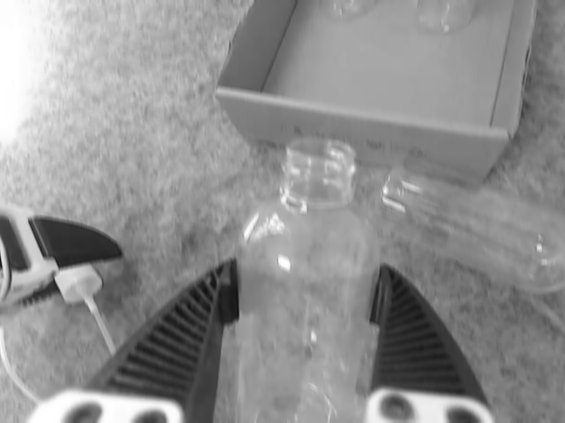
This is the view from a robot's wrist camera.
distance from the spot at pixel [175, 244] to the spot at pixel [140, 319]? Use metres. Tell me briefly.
It's about 0.051 m.
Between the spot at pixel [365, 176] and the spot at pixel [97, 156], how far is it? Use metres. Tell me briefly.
Roughly 0.199 m.
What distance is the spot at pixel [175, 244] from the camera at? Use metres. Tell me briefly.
Close to 0.260 m.
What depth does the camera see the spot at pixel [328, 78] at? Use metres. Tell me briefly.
Close to 0.278 m.
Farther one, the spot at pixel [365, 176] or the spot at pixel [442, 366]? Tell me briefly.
The spot at pixel [365, 176] is further away.
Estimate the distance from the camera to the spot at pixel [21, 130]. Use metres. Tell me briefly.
Somewhere near 0.326 m.
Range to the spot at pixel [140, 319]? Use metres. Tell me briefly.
0.248 m or so.
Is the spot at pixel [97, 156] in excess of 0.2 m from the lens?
Yes
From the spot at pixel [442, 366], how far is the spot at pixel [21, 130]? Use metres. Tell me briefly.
Best guess: 0.362 m.
